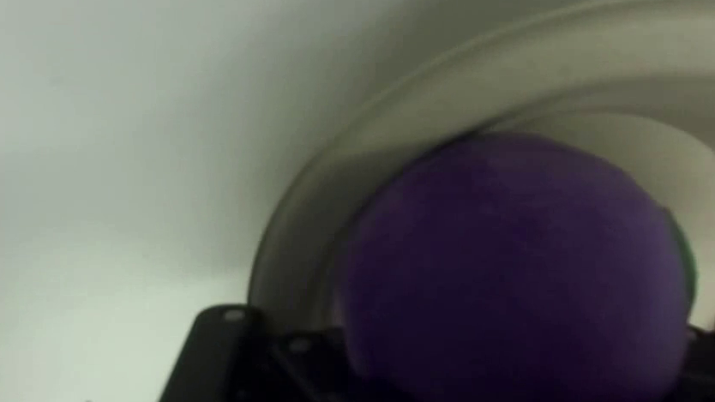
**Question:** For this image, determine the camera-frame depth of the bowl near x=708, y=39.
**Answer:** approximately 0.101 meters

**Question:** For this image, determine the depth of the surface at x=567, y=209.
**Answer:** approximately 0.096 meters

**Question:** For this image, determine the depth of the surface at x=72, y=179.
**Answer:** approximately 0.153 meters

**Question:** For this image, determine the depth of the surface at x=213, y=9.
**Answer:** approximately 0.133 meters

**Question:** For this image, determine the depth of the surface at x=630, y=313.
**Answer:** approximately 0.092 meters

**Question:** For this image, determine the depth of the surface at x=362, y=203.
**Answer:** approximately 0.122 meters

